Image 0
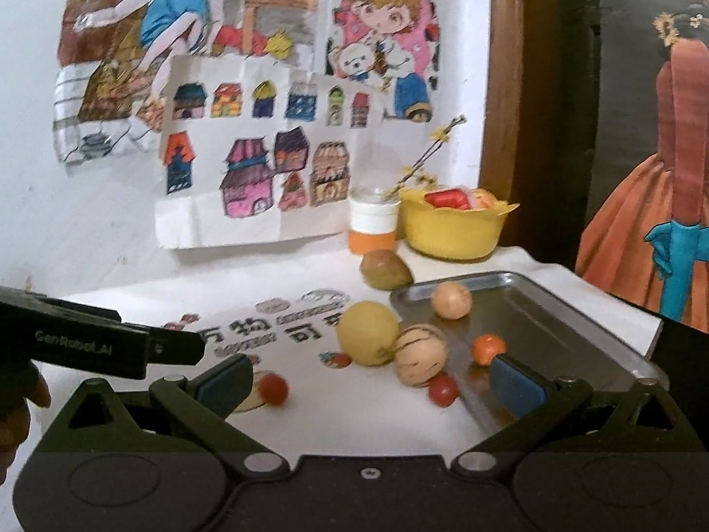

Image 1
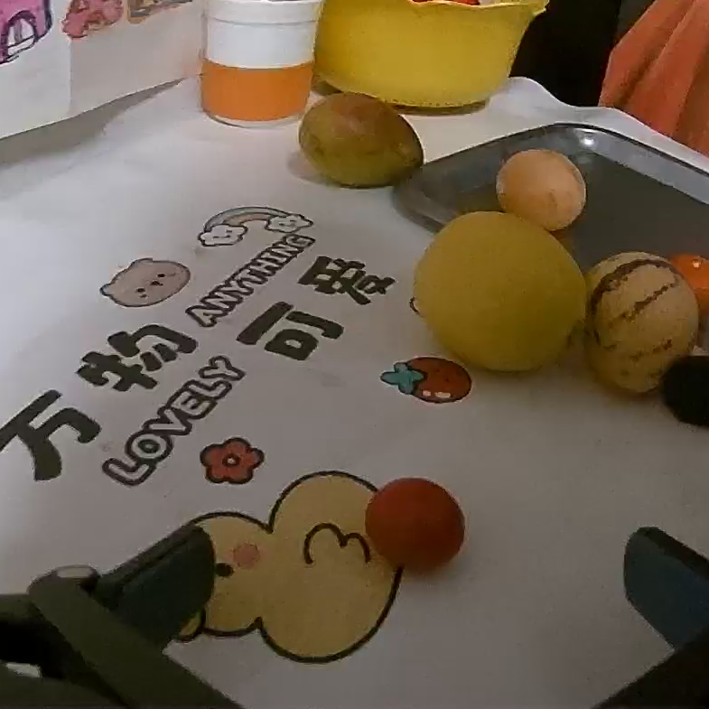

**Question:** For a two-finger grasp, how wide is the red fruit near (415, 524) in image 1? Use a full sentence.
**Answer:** To fit around the red fruit near (415, 524) in image 1, the fingers should spread 2.6 cm.

